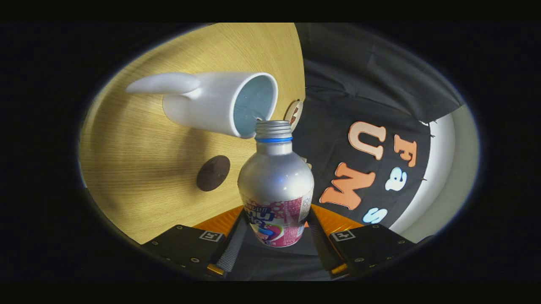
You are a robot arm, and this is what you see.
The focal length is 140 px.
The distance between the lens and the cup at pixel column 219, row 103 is 8 cm.
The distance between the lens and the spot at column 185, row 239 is 6 cm.
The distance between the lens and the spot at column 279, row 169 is 10 cm.
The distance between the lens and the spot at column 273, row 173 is 10 cm.
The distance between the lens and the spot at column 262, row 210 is 10 cm.
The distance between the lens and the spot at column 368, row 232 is 6 cm.
